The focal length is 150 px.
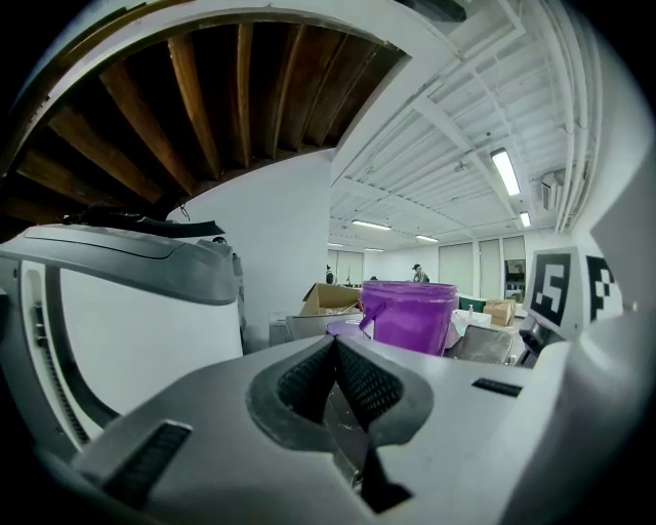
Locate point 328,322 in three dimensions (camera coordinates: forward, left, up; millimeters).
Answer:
(520, 13, -218)

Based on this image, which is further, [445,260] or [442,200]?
[445,260]

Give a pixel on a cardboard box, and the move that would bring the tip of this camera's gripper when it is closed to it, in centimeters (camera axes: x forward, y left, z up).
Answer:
(330, 298), offset (101.4, 2.1, -23.2)

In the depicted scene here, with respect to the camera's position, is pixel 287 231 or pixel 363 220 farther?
pixel 363 220

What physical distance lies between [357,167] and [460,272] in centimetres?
450.6

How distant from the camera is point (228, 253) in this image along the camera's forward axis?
315mm

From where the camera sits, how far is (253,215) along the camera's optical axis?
131.0 centimetres

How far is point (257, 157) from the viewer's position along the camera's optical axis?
4.019 ft

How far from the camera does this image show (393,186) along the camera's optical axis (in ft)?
8.22

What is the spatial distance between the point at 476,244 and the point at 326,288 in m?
5.32

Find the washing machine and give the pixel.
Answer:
[134,298]

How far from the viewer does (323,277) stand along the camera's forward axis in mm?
1700

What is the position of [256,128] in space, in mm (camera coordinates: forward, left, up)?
(906, 581, 1015)

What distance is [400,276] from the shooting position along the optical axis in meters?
5.12

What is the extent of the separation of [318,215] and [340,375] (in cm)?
165.6

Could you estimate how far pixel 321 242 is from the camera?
167.3cm

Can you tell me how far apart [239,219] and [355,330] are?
1.35 m

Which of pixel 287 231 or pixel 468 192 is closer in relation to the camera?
pixel 287 231

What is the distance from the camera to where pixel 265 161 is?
1264 millimetres
